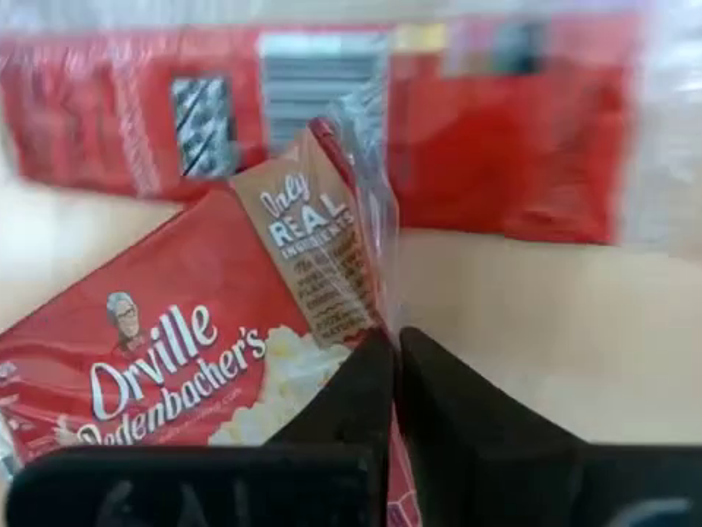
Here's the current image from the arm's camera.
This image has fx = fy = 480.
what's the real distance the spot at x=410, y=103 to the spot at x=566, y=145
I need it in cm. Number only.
3.2
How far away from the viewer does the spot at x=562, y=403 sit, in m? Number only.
0.107
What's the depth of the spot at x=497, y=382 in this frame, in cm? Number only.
11.2
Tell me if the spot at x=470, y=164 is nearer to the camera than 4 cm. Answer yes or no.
no
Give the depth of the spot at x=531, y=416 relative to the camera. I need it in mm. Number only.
65
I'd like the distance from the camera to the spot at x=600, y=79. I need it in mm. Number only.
86
